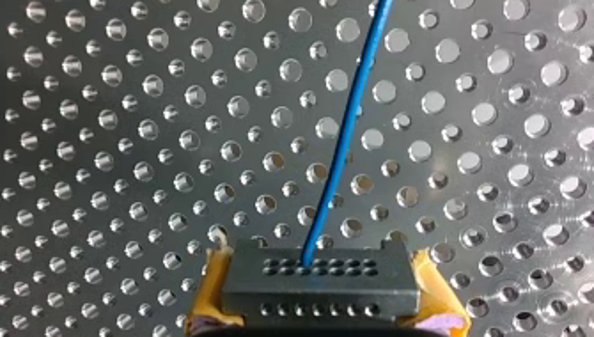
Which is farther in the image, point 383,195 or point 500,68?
point 383,195

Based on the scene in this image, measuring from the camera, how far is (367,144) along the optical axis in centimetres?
22.4

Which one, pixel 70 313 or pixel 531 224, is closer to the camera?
pixel 531 224

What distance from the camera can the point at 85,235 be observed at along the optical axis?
10.48 inches

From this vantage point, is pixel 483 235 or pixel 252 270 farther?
pixel 483 235

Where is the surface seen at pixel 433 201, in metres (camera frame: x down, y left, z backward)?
(0.014, -0.057, -0.222)

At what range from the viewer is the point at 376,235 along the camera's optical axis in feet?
0.759

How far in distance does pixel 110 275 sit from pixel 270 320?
162 millimetres

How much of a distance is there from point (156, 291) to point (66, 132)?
0.287 feet

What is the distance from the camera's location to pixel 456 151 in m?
0.216

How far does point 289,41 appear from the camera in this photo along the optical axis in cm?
22.3

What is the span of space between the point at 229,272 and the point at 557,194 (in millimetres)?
143

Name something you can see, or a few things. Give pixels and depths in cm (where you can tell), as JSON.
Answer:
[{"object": "blue cable", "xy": [351, 116]}, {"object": "connector", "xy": [323, 289], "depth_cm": 12.6}]

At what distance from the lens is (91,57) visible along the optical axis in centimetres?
24.5

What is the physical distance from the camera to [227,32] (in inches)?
9.03

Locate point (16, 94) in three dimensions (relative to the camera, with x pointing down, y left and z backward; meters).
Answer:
(-0.034, 0.132, -0.258)

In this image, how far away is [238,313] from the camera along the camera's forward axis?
0.130 metres

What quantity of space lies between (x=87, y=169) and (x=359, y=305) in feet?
0.582
